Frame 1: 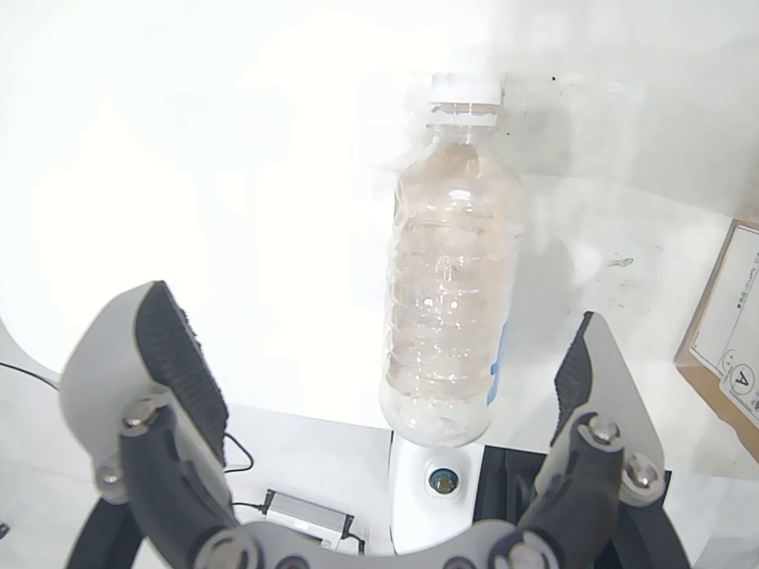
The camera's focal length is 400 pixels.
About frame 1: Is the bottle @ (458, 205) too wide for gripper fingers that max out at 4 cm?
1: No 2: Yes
2
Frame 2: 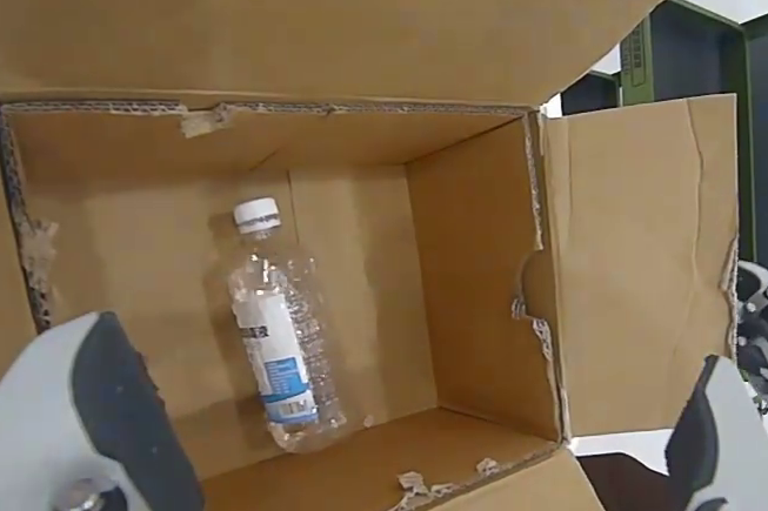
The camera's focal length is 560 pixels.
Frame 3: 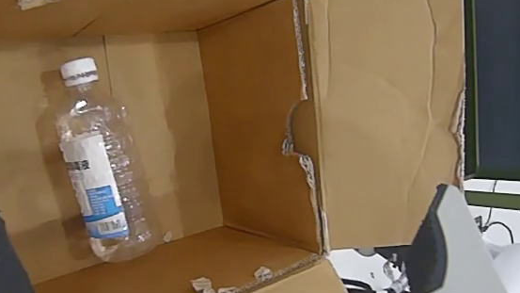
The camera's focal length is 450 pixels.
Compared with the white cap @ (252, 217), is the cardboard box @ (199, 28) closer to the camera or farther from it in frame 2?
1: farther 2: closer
2
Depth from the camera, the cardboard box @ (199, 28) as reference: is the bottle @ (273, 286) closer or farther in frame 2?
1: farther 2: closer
1
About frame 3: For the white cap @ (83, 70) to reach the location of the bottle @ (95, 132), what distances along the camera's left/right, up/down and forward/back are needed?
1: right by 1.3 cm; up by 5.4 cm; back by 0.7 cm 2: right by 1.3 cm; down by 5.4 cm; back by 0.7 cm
2
